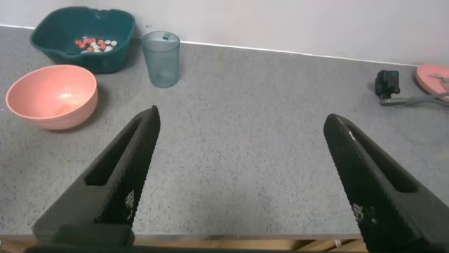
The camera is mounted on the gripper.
Along its longest axis, how long is the cup?
About 131 mm

Tell me the distance from the viewpoint to the cup.
About 492 mm

How wide is the cup, so I know how far to open the claw?
About 74 mm

How far does the dish lie from the point of view of this shot?
About 631 mm

